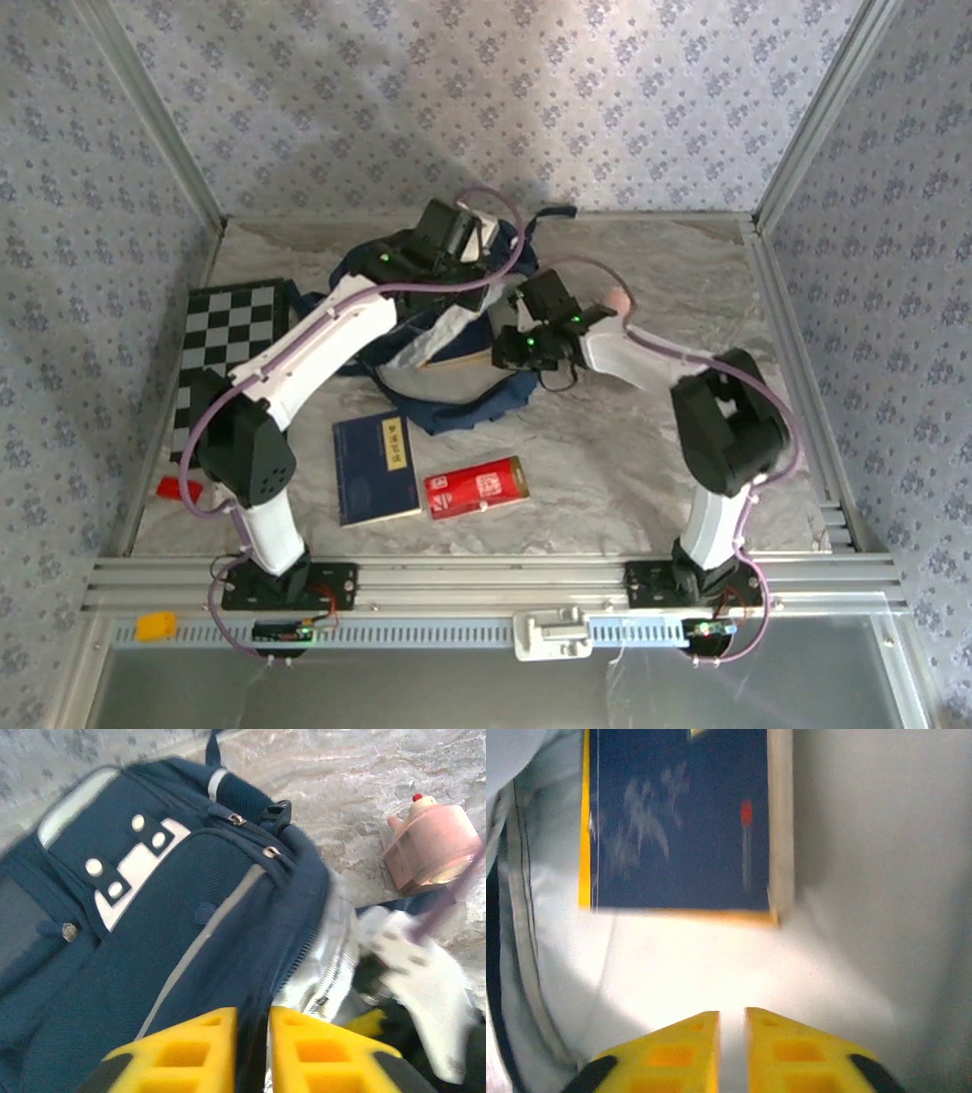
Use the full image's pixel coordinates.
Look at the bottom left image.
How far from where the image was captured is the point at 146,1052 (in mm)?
64

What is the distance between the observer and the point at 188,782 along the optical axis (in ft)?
1.02

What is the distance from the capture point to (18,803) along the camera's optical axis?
0.39m

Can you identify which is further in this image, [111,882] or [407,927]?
[111,882]

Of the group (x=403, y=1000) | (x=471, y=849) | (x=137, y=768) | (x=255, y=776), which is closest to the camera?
(x=403, y=1000)

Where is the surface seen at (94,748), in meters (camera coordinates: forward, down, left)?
(0.379, -0.210, 0.196)

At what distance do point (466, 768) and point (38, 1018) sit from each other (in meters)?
0.57

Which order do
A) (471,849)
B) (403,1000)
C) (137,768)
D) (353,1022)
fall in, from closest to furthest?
(403,1000), (353,1022), (471,849), (137,768)

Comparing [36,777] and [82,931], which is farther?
[36,777]

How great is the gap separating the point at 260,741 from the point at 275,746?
0.02 meters

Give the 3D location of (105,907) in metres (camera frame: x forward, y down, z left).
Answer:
(0.277, -0.004, 0.132)

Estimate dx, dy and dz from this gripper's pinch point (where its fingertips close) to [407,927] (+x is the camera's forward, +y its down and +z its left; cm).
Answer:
(6.7, -2.6, -8.6)

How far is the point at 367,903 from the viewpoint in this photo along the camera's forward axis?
1.122 ft

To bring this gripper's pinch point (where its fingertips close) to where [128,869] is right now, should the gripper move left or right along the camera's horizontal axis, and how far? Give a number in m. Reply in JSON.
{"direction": "left", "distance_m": 0.114}

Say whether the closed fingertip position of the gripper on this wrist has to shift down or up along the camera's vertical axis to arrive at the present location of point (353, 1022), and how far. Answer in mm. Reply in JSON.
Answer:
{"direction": "down", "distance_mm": 46}

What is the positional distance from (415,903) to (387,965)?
0.22m

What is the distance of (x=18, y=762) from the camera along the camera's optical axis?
0.35 m

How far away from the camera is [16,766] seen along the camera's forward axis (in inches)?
13.92

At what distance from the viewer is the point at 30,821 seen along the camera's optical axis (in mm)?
381

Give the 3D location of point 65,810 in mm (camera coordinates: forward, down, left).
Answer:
(320, -110, 197)

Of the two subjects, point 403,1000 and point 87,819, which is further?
point 87,819

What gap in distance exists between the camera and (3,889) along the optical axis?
0.30 m

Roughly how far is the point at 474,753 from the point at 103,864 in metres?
0.50

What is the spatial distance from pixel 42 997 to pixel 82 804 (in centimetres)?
20.0

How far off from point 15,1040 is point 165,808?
239 millimetres

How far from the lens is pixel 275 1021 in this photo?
78 millimetres

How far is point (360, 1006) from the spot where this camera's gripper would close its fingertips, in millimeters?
186
